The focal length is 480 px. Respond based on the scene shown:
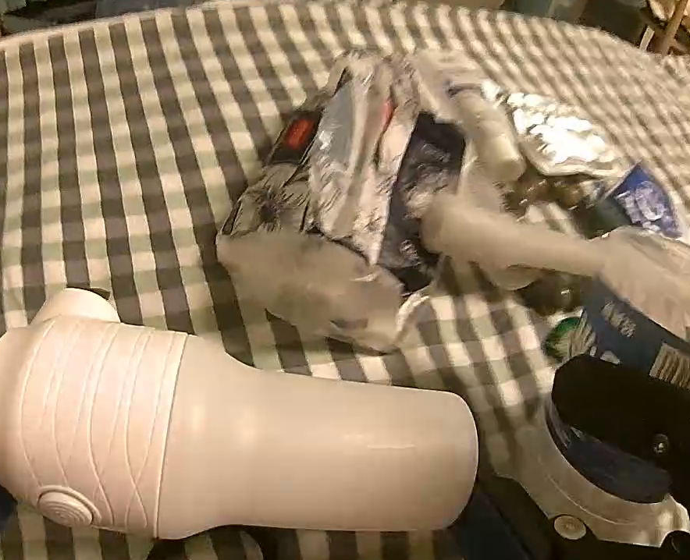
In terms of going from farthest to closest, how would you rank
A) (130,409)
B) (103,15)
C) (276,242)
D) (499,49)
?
1. (103,15)
2. (499,49)
3. (276,242)
4. (130,409)

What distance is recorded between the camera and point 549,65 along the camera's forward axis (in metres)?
0.310

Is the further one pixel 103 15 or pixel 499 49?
pixel 103 15

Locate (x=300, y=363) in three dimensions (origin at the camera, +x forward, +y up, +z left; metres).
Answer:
(0.169, -0.029, 0.015)

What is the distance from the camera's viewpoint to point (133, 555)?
0.124 meters

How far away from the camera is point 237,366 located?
93mm

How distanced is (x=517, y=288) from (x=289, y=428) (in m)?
0.148

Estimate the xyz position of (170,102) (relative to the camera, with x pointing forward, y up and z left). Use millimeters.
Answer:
(219, 91, 84)

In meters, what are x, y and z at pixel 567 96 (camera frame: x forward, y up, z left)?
(0.299, 0.126, -0.164)

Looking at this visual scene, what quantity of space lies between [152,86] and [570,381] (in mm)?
229

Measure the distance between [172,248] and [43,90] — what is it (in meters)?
0.134

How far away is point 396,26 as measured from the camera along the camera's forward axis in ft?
0.926

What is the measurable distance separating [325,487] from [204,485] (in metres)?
0.023

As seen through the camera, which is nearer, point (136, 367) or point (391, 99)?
point (136, 367)

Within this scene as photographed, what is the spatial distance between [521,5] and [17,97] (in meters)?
2.094

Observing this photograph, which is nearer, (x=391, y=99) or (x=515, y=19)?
(x=391, y=99)

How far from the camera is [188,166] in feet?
0.668

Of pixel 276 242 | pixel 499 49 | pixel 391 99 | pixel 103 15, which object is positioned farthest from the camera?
pixel 103 15

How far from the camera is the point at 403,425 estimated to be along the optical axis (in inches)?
3.75

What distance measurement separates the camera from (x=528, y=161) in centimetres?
23.2

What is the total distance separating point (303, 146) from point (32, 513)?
0.168m

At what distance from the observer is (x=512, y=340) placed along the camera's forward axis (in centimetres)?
19.2

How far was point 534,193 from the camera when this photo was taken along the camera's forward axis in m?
0.229
